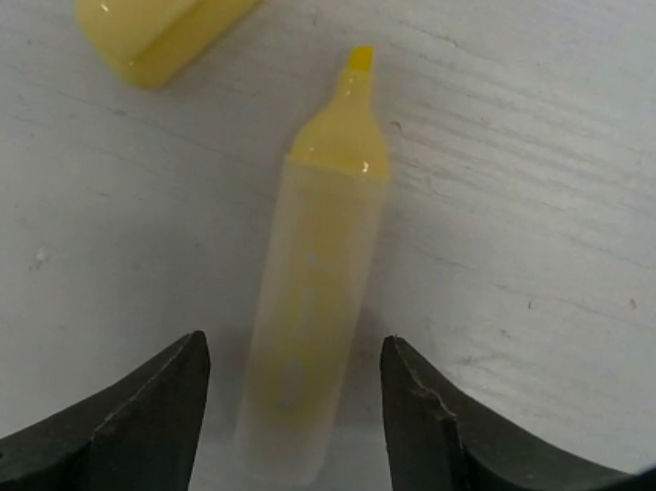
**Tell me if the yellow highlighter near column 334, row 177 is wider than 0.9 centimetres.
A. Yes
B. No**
A. Yes

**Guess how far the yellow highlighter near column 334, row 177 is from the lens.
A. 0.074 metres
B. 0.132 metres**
B. 0.132 metres

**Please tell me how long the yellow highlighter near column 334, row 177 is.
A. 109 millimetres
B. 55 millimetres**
A. 109 millimetres

